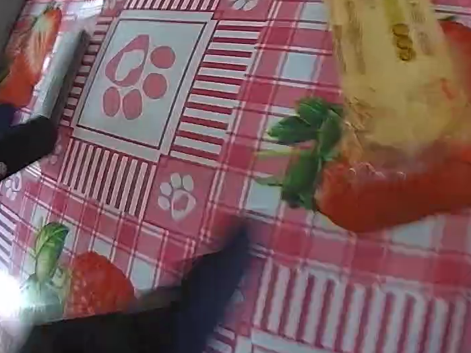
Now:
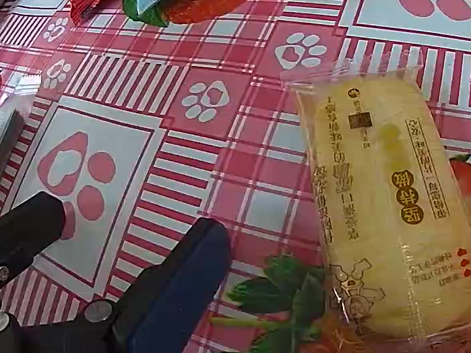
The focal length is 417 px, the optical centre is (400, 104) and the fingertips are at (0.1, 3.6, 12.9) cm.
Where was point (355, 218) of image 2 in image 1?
[363, 59]
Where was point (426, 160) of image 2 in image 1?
[418, 15]
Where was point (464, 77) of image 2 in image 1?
out of view
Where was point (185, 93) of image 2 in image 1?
out of view
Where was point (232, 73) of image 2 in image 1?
out of view
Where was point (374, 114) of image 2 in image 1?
out of view
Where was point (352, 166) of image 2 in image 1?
[361, 22]
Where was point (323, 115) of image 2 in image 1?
out of view
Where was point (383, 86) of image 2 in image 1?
out of view
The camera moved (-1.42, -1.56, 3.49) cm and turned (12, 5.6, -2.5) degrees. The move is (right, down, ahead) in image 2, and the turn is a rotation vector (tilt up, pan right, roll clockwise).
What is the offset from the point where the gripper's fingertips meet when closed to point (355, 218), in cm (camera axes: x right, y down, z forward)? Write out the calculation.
Match in image 1: (363, 59)
Lens distortion: small
With the camera's turn undone = (363, 59) rotated by (-12, -5.6, 2.5) degrees = (321, 144)
Disparity in y = 144 - 218 = -74 px
Pixels from centre = 144 - 104 = 40 px
Depth = (focal length * move down - pixels from centre * move ahead) / disparity = (417 * (-1.56) - 40 * 3.49) / (-74) = (-650.52 - 139.6) / (-74) = -790.12 / (-74) = 10.7 cm
Right of the camera = (x - centre x) * depth / focal length = (355 - 400) * 10.7 / 417 = -1.2 cm
Down from the camera = (y - centre y) * depth / focal length = (218 - 104) * 10.7 / 417 = 2.9 cm
Offset = (right, down, depth) - fingertips = (-1.2, 2.9, 10.7) - (0.1, 3.6, 12.9) = (-1.3, -0.7, -2.2) cm
Between the fingers? maybe
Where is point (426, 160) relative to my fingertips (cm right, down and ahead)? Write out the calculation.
Match in image 1: (418, 15)
Lens distortion: small
With the camera's turn undone = (418, 15) rotated by (-12, -5.6, 2.5) degrees = (379, 104)
Disparity in y = 104 - 160 = -56 px
Pixels from centre = 104 - 104 = 0 px
Depth = (focal length * move down - pixels from centre * move ahead) / disparity = (417 * (-1.56) - 0 * 3.49) / (-56) = (-650.52 - 0) / (-56) = -650.52 / (-56) = 11.6 cm
Right of the camera = (x - centre x) * depth / focal length = (426 - 400) * 11.6 / 417 = 0.7 cm
Down from the camera = (y - centre y) * depth / focal length = (160 - 104) * 11.6 / 417 = 1.6 cm
Offset = (right, down, depth) - fingertips = (0.7, 1.6, 11.6) - (0.1, 3.6, 12.9) = (0.6, -2.0, -1.3) cm
Between the fingers? no
